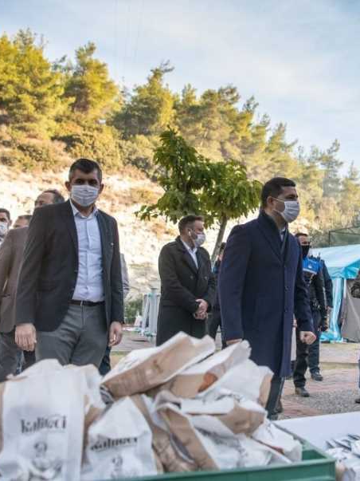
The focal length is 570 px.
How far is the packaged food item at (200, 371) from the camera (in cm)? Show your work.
Opposite edges: (159, 391), (246, 341)
Physical span ≈ 31.0 cm
Apparent span = sqrt((246 - 159)^2 + (391 - 341)^2) = 100 px
Distance = focal length * physical span / apparent span = 570 * 31.0 / 100 = 176.7 cm
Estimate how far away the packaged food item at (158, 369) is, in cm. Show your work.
Opposite edges: (101, 387), (213, 340)
Physical span ≈ 36.7 cm
Apparent span = sqrt((213 - 101)^2 + (387 - 340)^2) = 121 px
Distance = focal length * physical span / apparent span = 570 * 36.7 / 121 = 172.9 cm
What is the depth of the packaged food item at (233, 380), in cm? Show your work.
Opposite edges: (203, 391), (267, 400)
Physical span ≈ 20.4 cm
Apparent span = sqrt((267 - 203)^2 + (400 - 391)^2) = 65 px
Distance = focal length * physical span / apparent span = 570 * 20.4 / 65 = 178.9 cm
